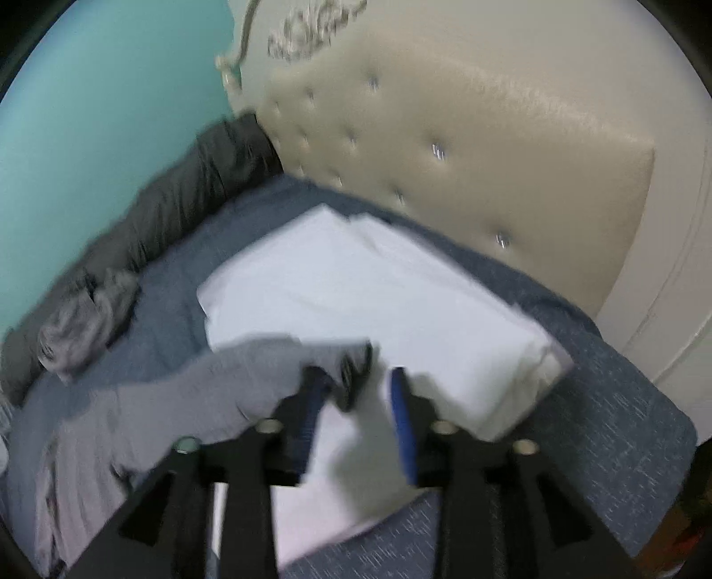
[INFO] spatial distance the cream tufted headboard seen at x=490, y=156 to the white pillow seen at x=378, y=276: 0.18 meters.
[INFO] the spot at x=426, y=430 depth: 0.08 meters.
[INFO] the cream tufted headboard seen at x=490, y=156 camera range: 0.22 meters.
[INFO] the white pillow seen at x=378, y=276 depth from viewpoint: 0.20 meters.
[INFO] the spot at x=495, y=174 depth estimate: 0.23 meters.
